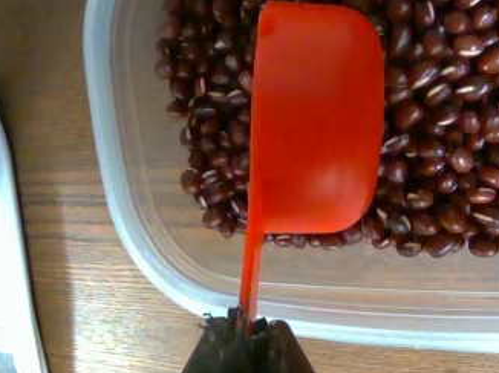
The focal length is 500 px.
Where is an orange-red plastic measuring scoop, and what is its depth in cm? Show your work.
Location: (317, 81)
Opposite edges: (251, 161), (376, 168)
Apparent span = √((376 − 251)² + (168 − 161)²) = 125 px
Real span ≈ 2.8 cm
Depth = focal length × real span ÷ apparent span = 500 × 2.8 ÷ 125 = 11.2 cm
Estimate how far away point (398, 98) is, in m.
0.132
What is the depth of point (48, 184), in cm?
26.4
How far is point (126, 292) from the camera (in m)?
0.249
